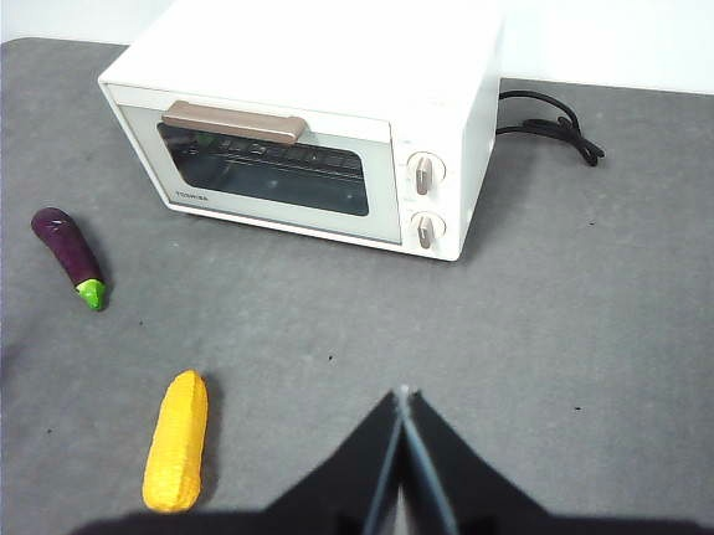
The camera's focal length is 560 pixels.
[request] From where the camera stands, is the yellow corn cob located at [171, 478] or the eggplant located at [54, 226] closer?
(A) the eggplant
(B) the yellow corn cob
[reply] (B)
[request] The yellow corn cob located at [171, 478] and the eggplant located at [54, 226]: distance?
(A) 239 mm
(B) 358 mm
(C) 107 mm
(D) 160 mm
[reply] (B)
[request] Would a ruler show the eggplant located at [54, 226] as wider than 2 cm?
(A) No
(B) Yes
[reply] (B)
